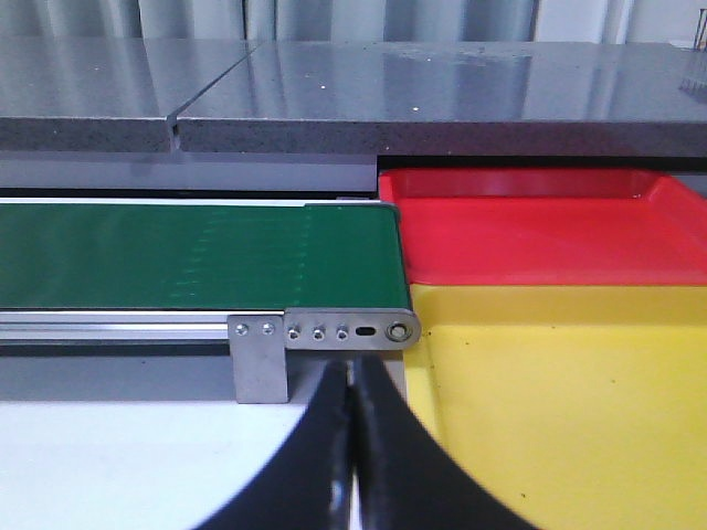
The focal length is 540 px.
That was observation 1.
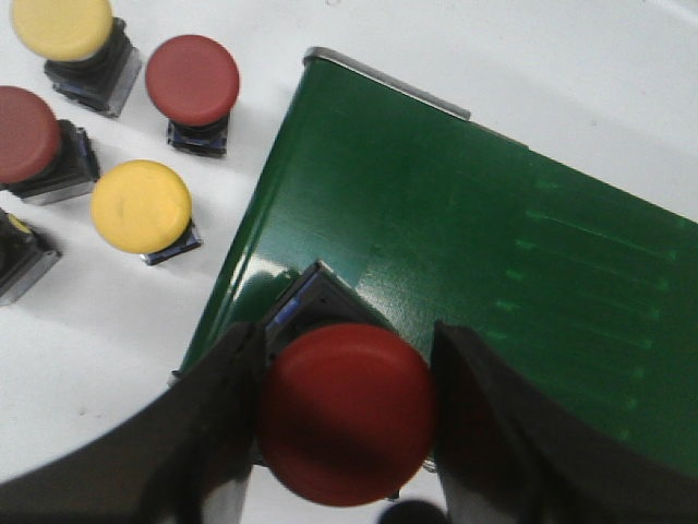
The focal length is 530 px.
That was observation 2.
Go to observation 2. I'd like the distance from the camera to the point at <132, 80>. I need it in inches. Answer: 11.3
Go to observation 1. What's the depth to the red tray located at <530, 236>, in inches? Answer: 21.5
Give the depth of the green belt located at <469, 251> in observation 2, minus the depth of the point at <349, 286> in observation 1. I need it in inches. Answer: -3.8
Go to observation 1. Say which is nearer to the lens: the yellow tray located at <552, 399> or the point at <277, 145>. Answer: yellow tray located at <552, 399>
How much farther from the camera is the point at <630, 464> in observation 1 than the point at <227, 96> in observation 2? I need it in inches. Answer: 3.0
